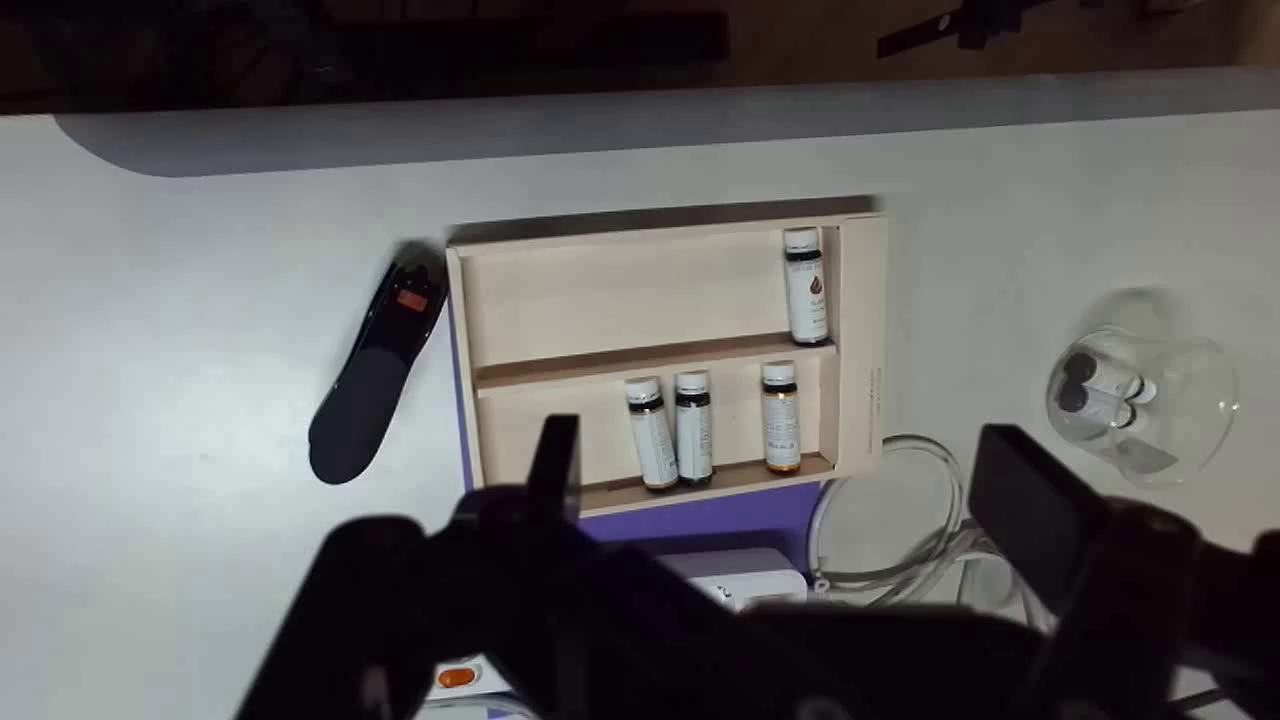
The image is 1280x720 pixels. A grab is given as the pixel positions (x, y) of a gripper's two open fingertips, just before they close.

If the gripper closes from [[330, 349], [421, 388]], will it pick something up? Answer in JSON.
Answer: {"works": true}

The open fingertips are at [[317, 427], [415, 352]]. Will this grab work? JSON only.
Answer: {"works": false, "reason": "too_narrow"}

